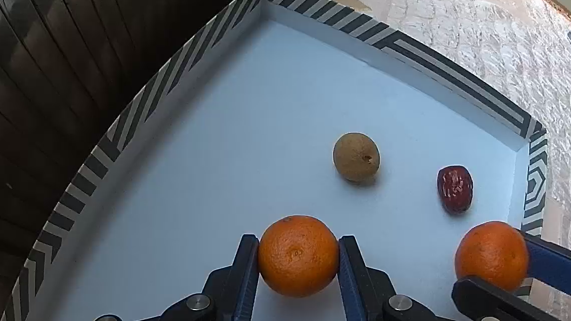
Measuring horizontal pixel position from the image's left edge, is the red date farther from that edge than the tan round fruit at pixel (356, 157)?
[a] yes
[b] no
a

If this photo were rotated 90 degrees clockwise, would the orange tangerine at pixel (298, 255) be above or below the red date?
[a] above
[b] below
a

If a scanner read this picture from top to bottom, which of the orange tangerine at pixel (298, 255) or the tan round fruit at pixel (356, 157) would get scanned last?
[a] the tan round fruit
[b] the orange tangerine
b

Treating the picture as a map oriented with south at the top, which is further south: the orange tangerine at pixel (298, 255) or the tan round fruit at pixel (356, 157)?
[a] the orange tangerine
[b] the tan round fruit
b

